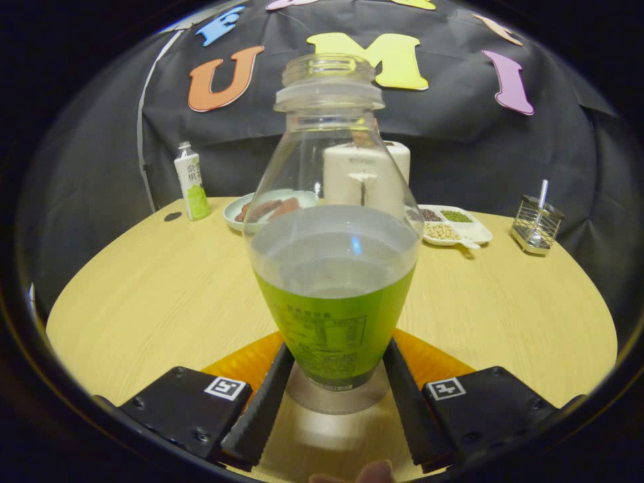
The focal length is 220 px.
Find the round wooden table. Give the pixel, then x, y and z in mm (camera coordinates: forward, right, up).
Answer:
(162,296), at (221, -218, -81)

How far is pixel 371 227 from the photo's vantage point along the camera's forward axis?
0.195ft

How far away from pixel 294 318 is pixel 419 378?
6.7cm

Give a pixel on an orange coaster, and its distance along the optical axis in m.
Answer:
(243, 365), 0.088 m

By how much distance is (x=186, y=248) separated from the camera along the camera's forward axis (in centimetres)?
33.3

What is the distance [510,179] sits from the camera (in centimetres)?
40.9

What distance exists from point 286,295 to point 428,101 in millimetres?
594

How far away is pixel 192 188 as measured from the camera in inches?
15.89

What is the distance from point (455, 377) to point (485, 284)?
225mm

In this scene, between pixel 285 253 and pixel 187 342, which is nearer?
pixel 285 253

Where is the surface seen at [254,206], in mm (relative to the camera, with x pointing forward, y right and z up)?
(67, -22, 13)

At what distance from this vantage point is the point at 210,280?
256 millimetres

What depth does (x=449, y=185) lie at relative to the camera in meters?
0.483

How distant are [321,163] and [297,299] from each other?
4.7 centimetres

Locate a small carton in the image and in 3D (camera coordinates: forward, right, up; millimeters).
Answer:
(192,182), at (395, -288, 149)

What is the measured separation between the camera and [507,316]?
16.2 cm

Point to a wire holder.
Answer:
(537,225)

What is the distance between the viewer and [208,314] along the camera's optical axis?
0.198 m

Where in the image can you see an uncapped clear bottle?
[336, 221]

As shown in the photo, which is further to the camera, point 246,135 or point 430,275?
point 246,135

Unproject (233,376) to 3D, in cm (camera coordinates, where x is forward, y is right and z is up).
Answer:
(7.7, -4.5, -7.3)

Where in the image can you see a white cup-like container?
(400, 161)

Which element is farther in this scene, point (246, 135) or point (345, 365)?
point (246, 135)
